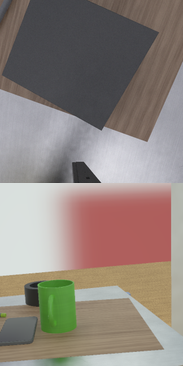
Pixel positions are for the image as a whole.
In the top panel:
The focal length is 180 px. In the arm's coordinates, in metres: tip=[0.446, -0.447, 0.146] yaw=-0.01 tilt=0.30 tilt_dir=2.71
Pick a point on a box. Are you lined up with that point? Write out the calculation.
Box: pixel (77, 56)
Spot straight below the gripper: (78, 108)
Error right in the image ≈ 0.012 m
Error up in the image ≈ 0.070 m
Image right, in the arm's axes = (cos(yaw), sin(yaw)) = (cos(-0.01), sin(-0.01)) = (1.000, -0.010)
Image up, in the arm's axes = (-sin(yaw), cos(yaw)) = (0.010, 1.000)
Move = error right * image right + error up * image up = 0.012 * (1.000, -0.010) + 0.070 * (0.010, 1.000) = (0.013, 0.070) m
Target = tip + move = (0.446, -0.447) + (0.013, 0.070) = (0.459, -0.377) m
Length of the move = sqrt(0.013^2 + 0.070^2) = 0.071 m
Lined up (within 0.02 m)? 0.071 >= 0.02, so no
